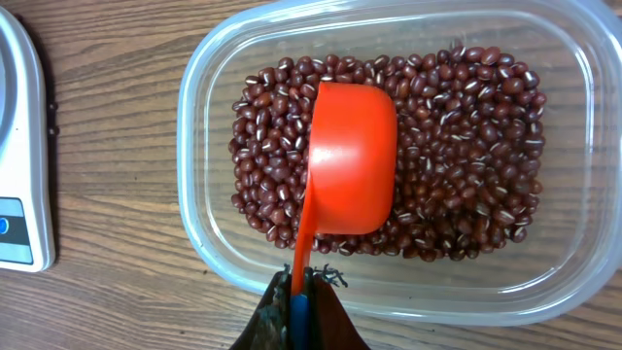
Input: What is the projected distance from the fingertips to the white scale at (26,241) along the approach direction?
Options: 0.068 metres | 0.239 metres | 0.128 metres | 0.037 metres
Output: 0.128 metres
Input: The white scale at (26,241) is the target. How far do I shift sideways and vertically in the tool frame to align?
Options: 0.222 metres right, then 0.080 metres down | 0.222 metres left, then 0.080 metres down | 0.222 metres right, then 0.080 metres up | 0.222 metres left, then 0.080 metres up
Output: 0.222 metres left, then 0.080 metres down
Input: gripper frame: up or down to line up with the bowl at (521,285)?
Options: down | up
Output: down
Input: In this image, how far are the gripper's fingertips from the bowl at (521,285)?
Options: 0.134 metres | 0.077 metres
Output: 0.134 metres
